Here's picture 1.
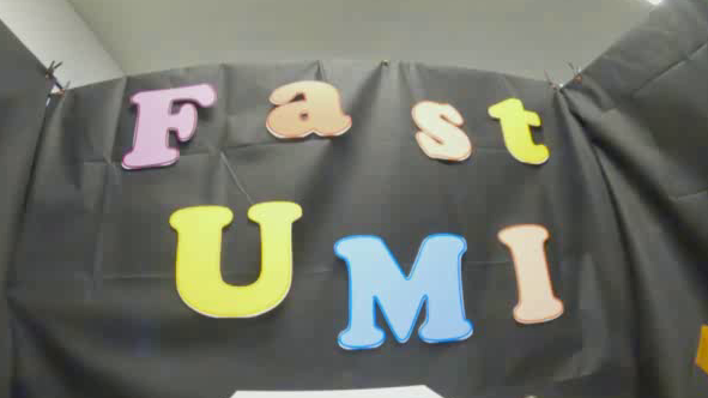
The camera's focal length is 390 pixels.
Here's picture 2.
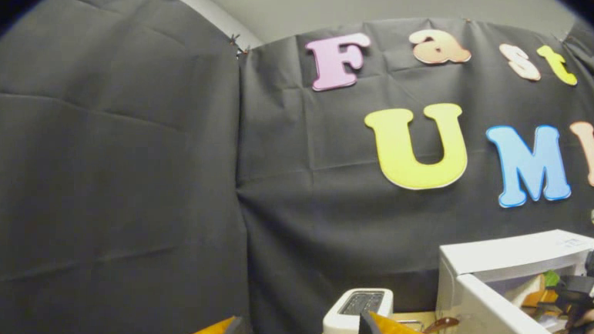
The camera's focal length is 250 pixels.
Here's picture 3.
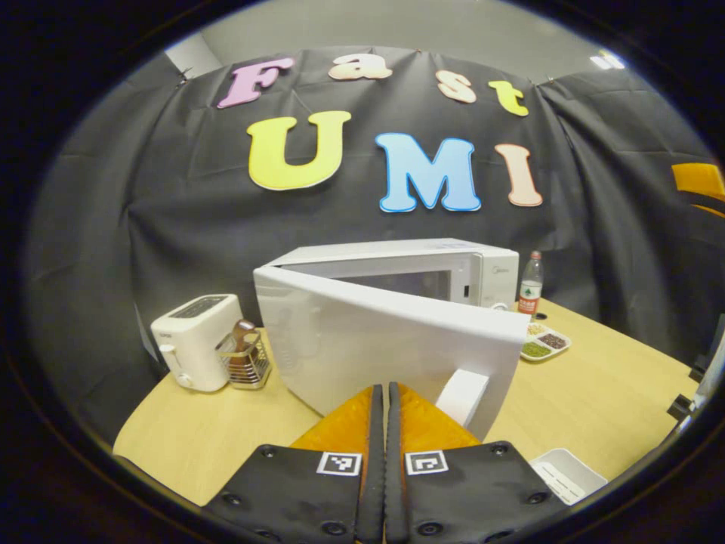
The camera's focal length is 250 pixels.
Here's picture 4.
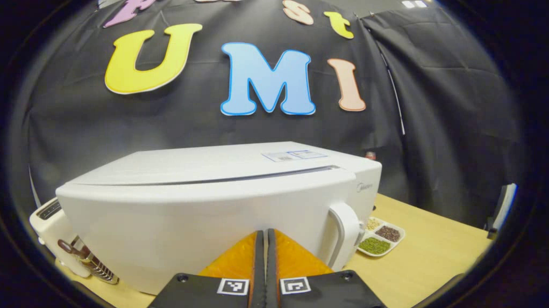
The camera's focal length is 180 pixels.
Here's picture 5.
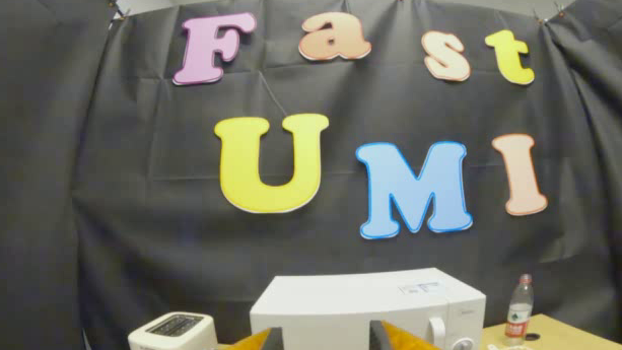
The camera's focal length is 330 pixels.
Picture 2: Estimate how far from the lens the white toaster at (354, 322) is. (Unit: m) approximately 0.38 meters
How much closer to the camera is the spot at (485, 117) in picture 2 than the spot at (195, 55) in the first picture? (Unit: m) 1.95 meters
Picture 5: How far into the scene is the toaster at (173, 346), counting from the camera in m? approximately 0.51 meters
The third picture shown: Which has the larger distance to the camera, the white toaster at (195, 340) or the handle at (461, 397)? the white toaster
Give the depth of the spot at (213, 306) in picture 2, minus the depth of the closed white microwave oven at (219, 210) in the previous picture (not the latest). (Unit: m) 0.48 meters
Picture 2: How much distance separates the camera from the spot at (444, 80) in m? approximately 0.81 meters
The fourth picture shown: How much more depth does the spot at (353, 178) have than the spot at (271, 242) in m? approximately 0.05 meters
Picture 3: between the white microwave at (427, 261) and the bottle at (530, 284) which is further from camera the bottle
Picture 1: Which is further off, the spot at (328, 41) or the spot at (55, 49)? the spot at (328, 41)
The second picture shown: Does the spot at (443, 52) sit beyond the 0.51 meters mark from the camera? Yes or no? yes
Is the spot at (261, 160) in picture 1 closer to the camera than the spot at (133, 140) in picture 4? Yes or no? no
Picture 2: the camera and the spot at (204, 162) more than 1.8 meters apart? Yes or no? no
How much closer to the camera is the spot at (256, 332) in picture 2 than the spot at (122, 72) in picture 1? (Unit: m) 1.87 meters
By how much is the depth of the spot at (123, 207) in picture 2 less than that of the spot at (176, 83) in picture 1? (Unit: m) 0.74 meters
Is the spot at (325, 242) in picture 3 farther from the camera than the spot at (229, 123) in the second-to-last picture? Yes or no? yes
